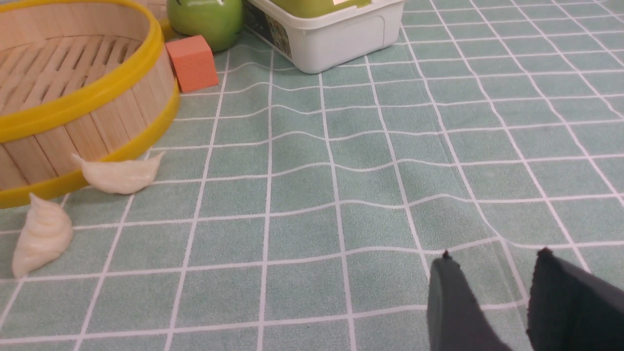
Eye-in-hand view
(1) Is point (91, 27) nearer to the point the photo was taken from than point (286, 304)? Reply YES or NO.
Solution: NO.
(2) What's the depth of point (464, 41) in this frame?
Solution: Its depth is about 468 mm.
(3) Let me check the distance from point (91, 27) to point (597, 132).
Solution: They're about 466 mm apart.
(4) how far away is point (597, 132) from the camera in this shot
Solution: 344 mm.
